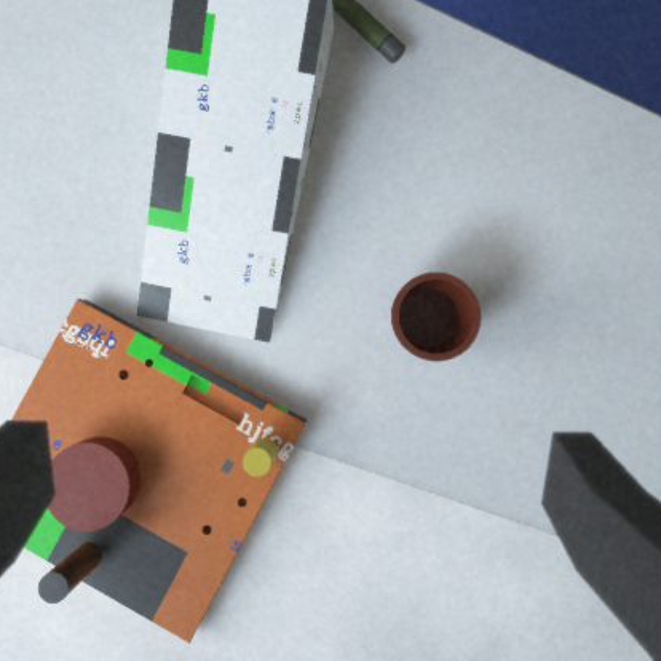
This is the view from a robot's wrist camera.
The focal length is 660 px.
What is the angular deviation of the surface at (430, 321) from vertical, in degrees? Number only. 90
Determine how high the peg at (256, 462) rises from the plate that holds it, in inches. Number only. 1.0
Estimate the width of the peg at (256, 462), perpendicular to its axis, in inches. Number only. 0.5
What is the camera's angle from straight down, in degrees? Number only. 2
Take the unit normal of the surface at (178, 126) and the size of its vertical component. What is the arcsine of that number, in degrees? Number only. 73
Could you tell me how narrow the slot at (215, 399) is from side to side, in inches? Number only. 0.4
